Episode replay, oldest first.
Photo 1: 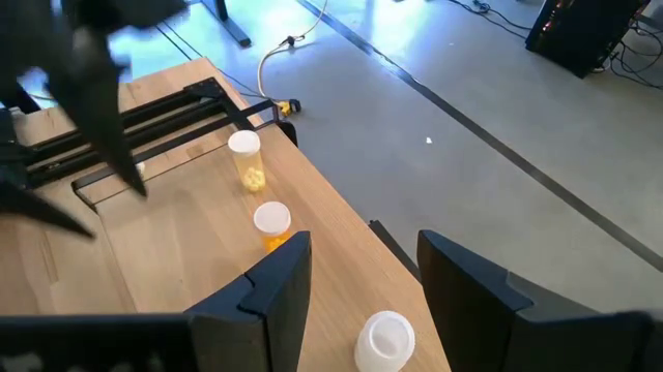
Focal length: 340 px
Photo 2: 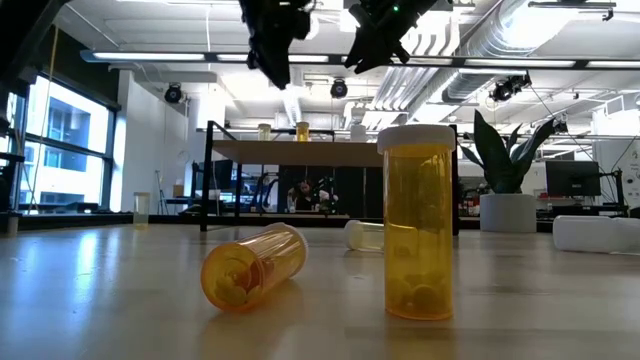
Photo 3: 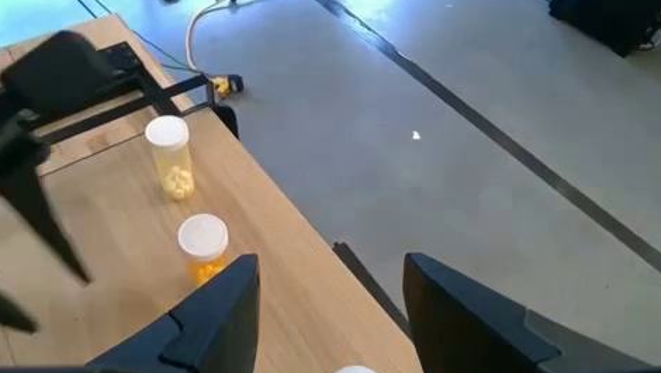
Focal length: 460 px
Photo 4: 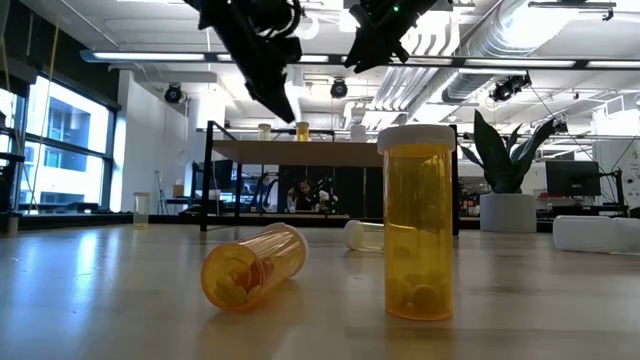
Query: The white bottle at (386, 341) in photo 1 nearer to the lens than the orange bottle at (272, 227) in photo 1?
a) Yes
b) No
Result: a) Yes
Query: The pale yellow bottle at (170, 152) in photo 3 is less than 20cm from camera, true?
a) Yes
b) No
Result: b) No
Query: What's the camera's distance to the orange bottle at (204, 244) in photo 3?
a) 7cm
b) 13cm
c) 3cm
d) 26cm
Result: d) 26cm
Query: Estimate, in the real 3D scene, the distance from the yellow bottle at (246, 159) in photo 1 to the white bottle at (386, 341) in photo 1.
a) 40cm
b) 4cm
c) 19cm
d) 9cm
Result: c) 19cm
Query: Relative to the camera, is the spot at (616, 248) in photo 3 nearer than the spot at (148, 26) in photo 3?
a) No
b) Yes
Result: b) Yes
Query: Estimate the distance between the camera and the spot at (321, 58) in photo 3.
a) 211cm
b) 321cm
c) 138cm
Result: a) 211cm
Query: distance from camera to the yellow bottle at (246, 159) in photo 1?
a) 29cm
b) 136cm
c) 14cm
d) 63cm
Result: a) 29cm
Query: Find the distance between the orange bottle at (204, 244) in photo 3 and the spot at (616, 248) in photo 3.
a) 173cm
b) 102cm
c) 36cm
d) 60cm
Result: a) 173cm
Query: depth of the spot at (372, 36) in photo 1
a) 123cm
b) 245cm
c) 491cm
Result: b) 245cm
